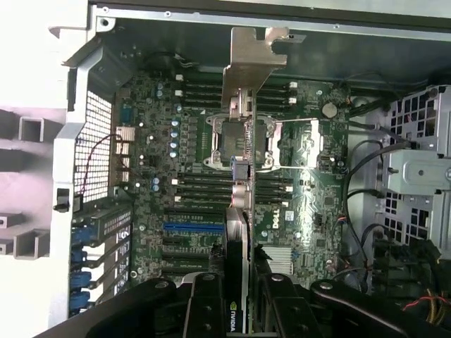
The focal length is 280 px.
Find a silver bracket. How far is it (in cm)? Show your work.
Pixel: (417, 172)
Endpoints: (418, 194), (420, 150)
Span in the image = √((420 - 418)² + (194 - 150)²) = 44 px
Physical span ≈ 4.8 cm
Depth = focal length × physical span / span in the image = 280 × 4.8 / 44 = 30.5 cm
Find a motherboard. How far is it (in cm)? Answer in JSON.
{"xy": [184, 144], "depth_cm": 37.1}
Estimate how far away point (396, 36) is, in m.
0.230
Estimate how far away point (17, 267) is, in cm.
38.8
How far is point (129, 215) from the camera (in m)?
0.357
